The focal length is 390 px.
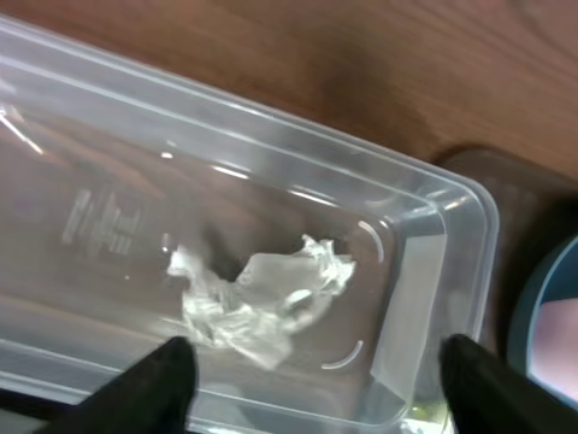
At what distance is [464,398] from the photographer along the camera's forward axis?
8.0 cm

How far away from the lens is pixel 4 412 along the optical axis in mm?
230

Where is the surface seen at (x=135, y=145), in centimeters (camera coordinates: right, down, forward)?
(-9.9, -4.6, 25.9)

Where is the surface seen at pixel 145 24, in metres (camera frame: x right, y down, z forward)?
(-0.099, -0.133, 0.277)

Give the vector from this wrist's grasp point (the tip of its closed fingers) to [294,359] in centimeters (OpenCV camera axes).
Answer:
(-0.2, 5.8, 15.8)

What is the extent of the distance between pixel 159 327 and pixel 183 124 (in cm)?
12.4

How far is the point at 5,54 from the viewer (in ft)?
0.627

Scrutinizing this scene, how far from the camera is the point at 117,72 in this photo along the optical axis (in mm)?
173

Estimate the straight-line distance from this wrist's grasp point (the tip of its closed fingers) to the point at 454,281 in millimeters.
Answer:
121

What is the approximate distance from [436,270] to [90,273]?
0.204 metres

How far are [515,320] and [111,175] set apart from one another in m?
0.274

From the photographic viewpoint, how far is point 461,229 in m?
0.192

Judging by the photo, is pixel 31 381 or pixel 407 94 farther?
pixel 407 94

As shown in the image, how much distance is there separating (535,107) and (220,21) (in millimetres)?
254

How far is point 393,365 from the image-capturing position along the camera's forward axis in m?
0.220

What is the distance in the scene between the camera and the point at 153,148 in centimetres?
26.0

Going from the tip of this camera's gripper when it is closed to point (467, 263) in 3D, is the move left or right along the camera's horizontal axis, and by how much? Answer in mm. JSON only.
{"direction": "right", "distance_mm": 81}

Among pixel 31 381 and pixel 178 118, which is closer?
pixel 31 381

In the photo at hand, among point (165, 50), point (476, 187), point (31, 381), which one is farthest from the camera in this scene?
point (165, 50)

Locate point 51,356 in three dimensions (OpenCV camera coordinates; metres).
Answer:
(-0.139, 0.082, 0.238)

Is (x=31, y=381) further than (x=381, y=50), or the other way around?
(x=381, y=50)

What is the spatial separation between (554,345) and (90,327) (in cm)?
27.8

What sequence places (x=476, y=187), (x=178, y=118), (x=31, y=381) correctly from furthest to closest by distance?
(x=178, y=118) → (x=476, y=187) → (x=31, y=381)

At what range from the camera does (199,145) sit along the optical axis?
239 millimetres

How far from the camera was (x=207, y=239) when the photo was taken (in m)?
0.257

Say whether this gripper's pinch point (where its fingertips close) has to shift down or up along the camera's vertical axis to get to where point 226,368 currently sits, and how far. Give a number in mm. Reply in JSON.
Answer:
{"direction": "down", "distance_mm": 61}

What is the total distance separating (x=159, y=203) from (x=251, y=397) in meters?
0.136
